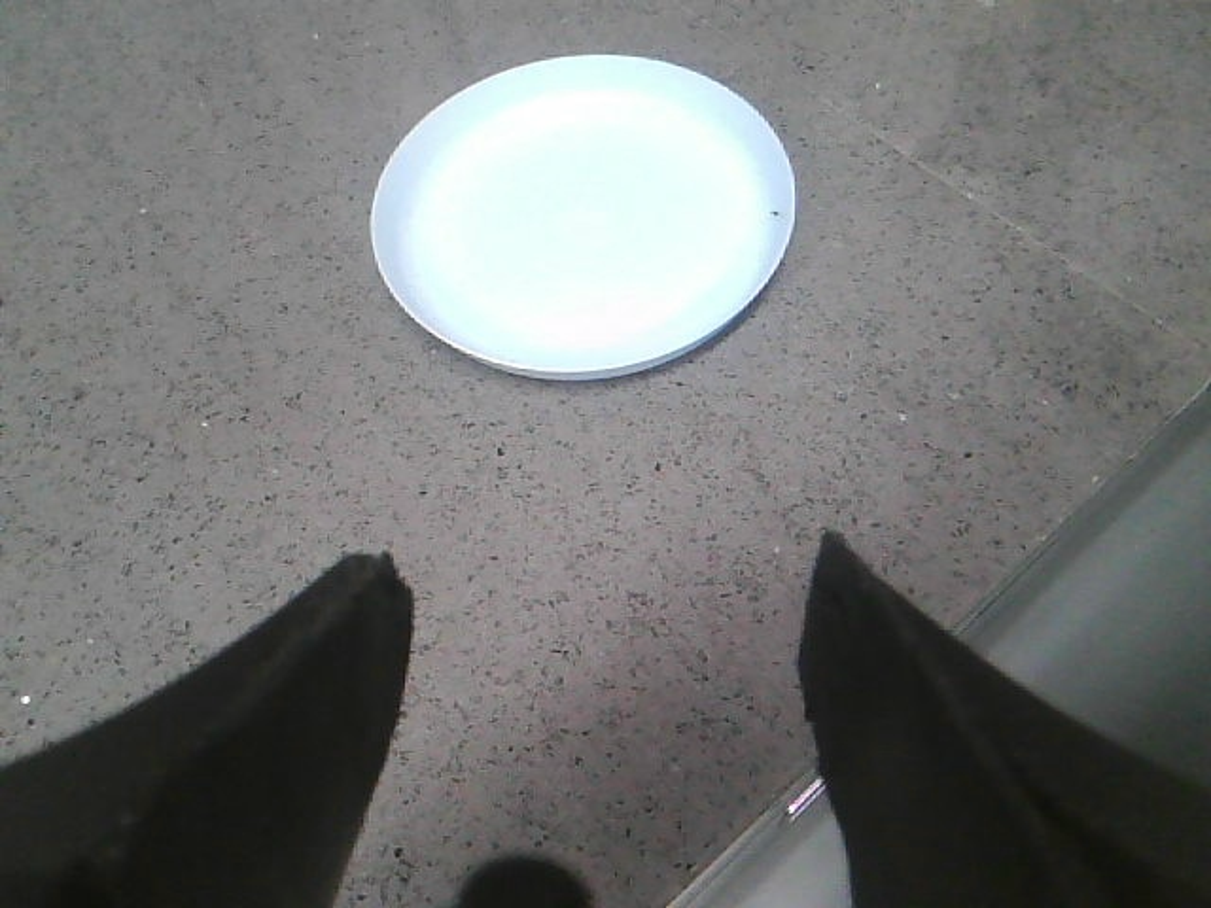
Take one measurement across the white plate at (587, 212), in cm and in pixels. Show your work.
True span ~ 18.2 cm
Edges: (371, 216), (793, 216)
Span in the image = 793 - 371 = 422 px
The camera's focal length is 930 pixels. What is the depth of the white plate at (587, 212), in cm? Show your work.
Depth = focal length * true span / span in the image = 930 * 18.2 / 422 = 40.1 cm
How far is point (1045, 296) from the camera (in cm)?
38.1
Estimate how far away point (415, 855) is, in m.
0.288
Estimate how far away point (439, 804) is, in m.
0.296
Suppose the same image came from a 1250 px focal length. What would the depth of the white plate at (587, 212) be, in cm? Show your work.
Depth = focal length * true span / span in the image = 1250 * 18.2 / 422 = 53.9 cm
